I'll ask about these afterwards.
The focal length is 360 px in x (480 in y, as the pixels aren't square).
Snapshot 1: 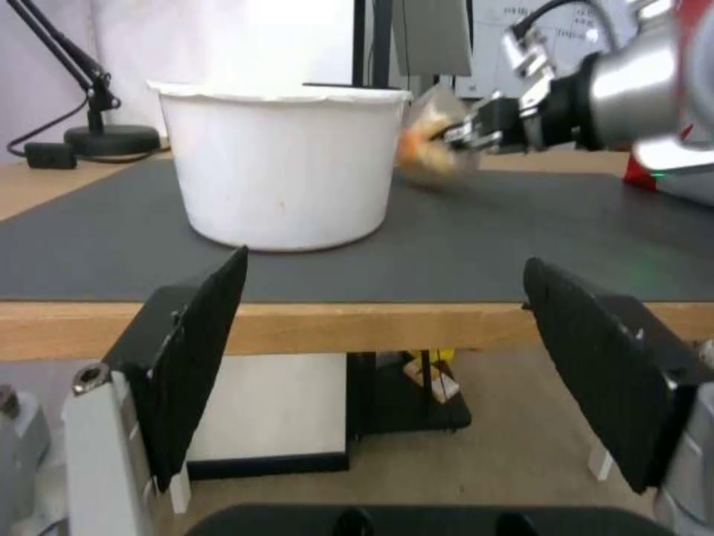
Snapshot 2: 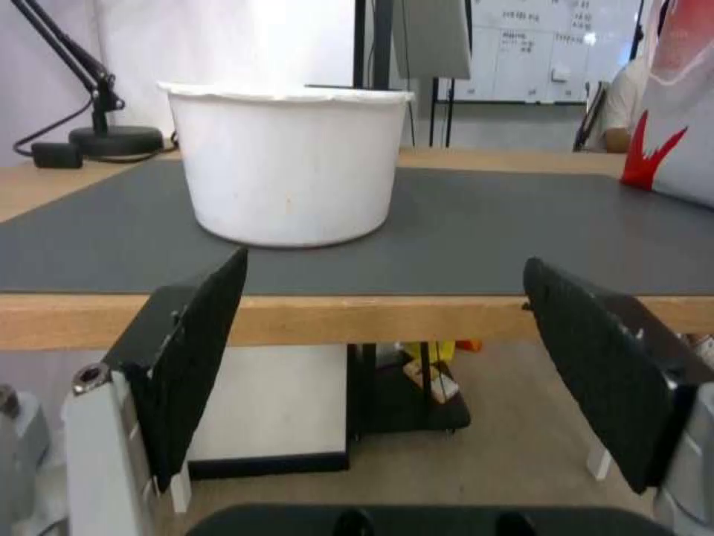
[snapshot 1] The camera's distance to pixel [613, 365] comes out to 90 mm.
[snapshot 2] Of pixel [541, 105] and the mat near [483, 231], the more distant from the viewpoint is pixel [541, 105].
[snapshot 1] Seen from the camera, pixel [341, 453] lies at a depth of 1152 mm.
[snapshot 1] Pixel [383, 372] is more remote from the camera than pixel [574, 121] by 1097 mm.
